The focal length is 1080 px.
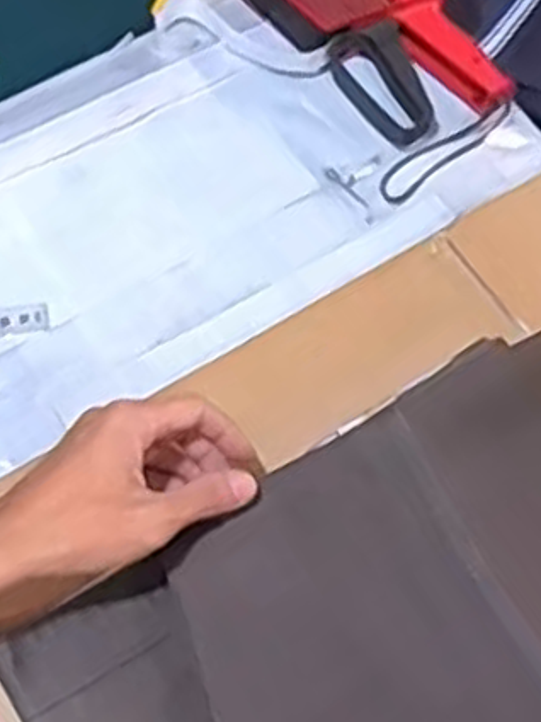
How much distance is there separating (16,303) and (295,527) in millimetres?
240

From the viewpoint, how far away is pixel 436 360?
0.684 metres

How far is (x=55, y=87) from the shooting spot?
2.488 ft

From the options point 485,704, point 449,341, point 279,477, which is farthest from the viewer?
point 449,341

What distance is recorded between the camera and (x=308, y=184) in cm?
73.3

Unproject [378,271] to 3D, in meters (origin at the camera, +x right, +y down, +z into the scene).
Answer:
(0.069, -0.058, 0.701)

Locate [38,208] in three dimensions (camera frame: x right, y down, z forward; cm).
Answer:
(-15.5, -10.1, 71.0)

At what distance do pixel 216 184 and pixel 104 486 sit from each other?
26.7cm

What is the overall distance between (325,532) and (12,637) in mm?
176

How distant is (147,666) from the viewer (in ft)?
1.881

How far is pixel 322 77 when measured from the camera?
76.4cm

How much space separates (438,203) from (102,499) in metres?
0.322

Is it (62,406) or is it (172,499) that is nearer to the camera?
(172,499)

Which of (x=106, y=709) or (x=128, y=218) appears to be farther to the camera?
(x=128, y=218)

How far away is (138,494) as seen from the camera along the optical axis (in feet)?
1.785

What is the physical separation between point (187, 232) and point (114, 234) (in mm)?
48

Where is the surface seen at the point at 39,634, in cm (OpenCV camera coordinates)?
(-12.4, 14.6, 57.8)

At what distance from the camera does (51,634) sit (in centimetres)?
57.8

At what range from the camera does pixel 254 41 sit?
30.45 inches

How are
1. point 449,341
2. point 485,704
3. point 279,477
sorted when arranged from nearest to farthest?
1. point 485,704
2. point 279,477
3. point 449,341

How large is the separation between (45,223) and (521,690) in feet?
1.331

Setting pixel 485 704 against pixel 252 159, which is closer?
pixel 485 704

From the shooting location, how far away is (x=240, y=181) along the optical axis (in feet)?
2.393
